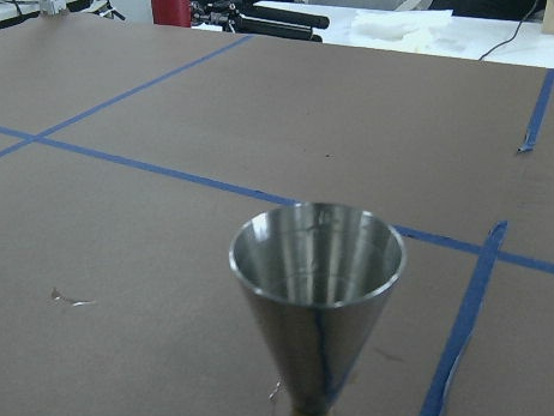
Of the point at (512, 161) and the point at (288, 122), the more distant from the viewpoint is the point at (288, 122).
The photo places the point at (263, 264) at a depth of 16.6 cm.
From the viewpoint of this photo, the point at (467, 289) is 31.8 cm away.
The camera is separated from the point at (203, 285) by 32.5 cm.
The photo places the point at (112, 199) at a depth of 41.3 cm.
Judging by eye, the point at (146, 124) is 53.6 cm from the camera.
